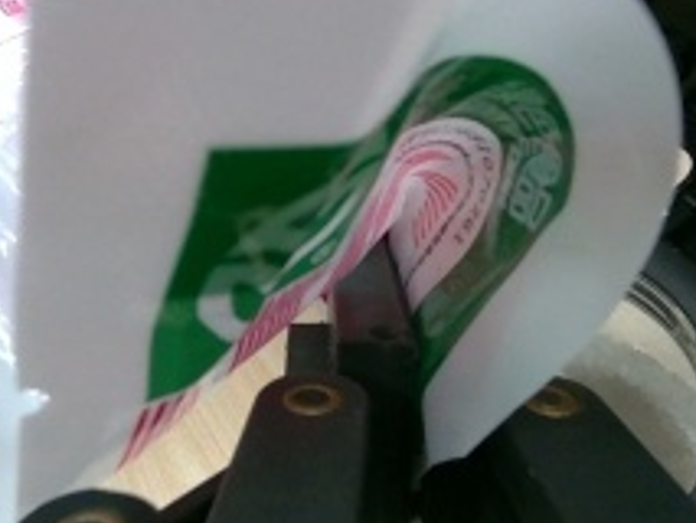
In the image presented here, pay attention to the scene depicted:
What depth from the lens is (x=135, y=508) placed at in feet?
0.207

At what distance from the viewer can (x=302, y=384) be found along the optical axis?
79 mm

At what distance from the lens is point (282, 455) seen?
6.7 centimetres

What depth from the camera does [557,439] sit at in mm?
71

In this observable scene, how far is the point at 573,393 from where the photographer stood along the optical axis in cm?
7.9

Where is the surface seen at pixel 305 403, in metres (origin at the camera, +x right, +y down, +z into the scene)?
(-0.005, 0.016, 0.078)

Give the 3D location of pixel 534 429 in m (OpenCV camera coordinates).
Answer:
(0.019, 0.017, 0.072)

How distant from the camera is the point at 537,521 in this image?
0.064 meters

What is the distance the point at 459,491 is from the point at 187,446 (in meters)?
0.168

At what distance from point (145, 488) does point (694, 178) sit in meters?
0.185

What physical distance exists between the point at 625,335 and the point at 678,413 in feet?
0.053

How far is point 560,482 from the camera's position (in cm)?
6.5

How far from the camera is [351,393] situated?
0.077 metres

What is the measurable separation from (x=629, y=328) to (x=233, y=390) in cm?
14.4
